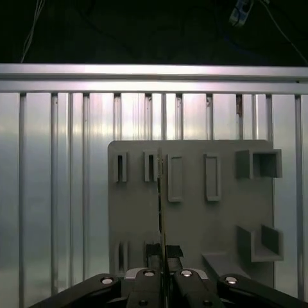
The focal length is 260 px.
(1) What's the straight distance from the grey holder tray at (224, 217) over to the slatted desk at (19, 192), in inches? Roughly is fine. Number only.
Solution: 10
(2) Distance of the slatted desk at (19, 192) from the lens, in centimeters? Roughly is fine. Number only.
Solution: 31
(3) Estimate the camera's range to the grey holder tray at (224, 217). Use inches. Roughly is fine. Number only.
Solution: 13
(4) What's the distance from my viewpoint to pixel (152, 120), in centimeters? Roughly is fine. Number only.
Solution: 33
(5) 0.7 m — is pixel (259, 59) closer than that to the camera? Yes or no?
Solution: No
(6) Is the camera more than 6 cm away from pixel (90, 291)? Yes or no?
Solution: Yes
